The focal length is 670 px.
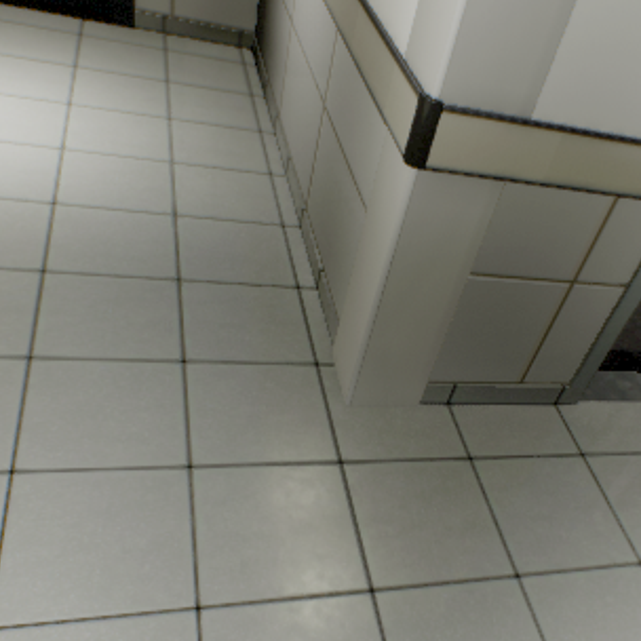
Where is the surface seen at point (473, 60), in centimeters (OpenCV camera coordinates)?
(40, -65, 179)

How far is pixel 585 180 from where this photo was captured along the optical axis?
204 centimetres

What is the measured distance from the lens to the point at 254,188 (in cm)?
369

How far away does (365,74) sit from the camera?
2.35 m

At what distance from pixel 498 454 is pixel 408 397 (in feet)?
1.35

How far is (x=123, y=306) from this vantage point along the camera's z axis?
2764 millimetres

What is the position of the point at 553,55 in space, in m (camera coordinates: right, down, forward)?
(0.62, -0.68, 1.81)

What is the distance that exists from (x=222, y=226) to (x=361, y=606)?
2007 mm

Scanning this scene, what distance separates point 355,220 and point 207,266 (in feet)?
2.60

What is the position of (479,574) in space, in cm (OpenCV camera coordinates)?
(51, 82, 203)

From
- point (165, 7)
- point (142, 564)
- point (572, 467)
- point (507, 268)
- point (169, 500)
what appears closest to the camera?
point (142, 564)

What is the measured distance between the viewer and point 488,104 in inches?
73.7

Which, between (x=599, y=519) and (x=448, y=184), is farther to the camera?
(x=599, y=519)

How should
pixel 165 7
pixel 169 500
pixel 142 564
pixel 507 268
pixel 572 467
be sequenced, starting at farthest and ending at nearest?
pixel 165 7 > pixel 572 467 > pixel 507 268 > pixel 169 500 > pixel 142 564

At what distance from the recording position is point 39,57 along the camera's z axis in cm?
436

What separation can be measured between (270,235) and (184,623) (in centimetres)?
200

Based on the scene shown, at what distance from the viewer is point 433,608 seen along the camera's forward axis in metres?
1.91

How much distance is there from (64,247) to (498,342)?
5.94 feet

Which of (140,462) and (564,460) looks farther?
(564,460)

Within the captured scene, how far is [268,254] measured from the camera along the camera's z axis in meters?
3.24

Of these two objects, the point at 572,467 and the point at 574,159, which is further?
the point at 572,467

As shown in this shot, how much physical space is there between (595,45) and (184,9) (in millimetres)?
3797

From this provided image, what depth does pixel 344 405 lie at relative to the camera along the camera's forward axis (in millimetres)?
2538
